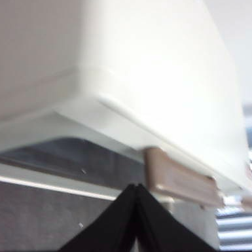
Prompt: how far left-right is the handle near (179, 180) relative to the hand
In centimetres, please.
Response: 3.0 centimeters to the right

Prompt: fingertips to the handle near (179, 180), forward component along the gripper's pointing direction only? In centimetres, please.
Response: 8.0 centimeters

